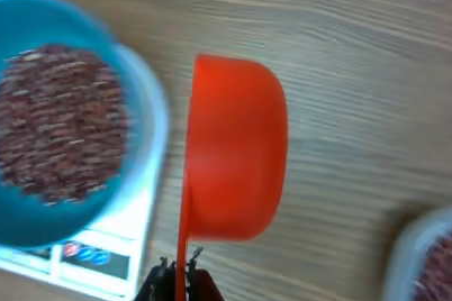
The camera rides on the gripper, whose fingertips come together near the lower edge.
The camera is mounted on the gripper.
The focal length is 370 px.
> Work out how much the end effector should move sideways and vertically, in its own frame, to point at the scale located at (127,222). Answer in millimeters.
53 millimeters to the left and 110 millimeters down.
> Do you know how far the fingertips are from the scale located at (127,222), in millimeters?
Approx. 220 millimeters.
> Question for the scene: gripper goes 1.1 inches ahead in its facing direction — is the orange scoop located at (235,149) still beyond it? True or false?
False.
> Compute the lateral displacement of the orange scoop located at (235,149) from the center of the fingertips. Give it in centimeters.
1.2 centimeters to the right.
